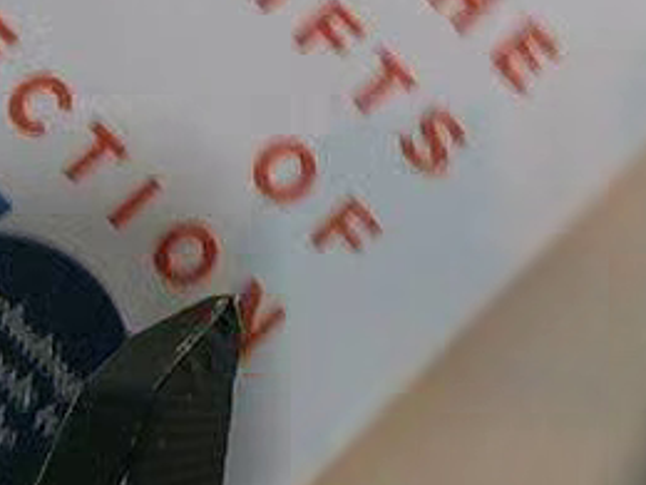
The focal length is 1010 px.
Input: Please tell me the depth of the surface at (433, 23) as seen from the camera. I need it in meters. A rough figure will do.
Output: 0.11 meters, roughly.
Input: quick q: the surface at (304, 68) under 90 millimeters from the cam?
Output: Nope
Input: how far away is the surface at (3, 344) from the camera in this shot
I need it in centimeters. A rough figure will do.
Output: 11 centimeters.
